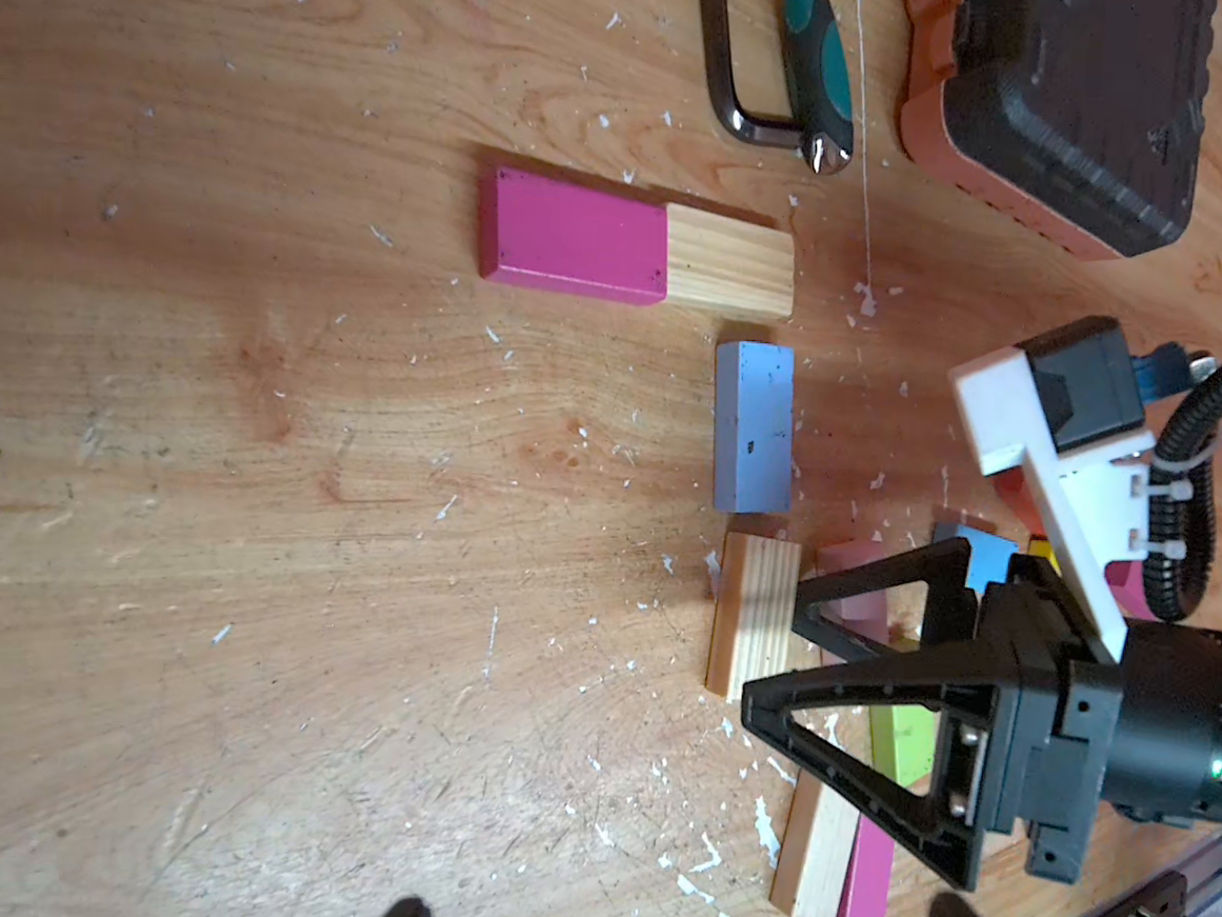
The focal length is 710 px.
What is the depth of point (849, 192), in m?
0.307
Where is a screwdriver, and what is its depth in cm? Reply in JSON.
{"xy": [815, 50], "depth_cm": 26.7}
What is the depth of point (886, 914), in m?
0.357
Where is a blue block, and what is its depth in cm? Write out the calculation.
Pixel: (756, 429)
Endpoints: (715, 427), (792, 428)
Size in pixels = sqrt((792 - 715)^2 + (428 - 427)^2) = 77 px
True size ≈ 3.1 cm
Distance from the camera = focal length * true size / size in pixels = 710 * 3.1 / 77 = 28.6 cm
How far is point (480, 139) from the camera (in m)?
0.213
